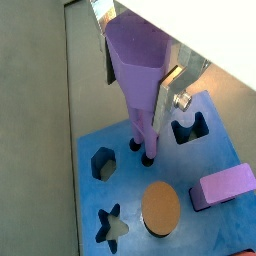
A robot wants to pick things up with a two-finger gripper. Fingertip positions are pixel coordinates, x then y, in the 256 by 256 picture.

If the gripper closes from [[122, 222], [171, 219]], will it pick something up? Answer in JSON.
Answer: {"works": false, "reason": "finger_hits_object"}

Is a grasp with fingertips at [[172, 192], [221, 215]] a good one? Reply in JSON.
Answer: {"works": false, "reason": "finger_hits_object"}

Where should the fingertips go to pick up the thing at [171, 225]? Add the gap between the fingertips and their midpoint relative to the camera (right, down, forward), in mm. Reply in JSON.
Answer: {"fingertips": [[136, 197], [185, 223]], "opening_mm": 62, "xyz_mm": [43, 74, 191]}

